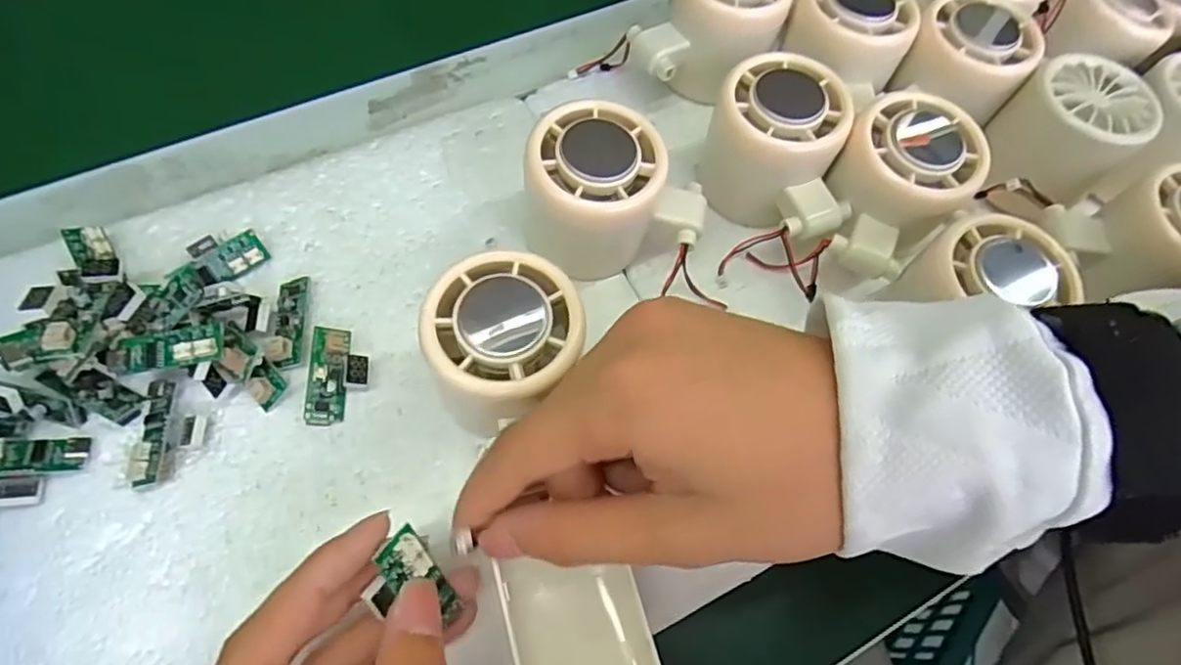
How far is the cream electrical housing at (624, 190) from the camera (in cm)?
26.8
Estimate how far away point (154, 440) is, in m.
0.238
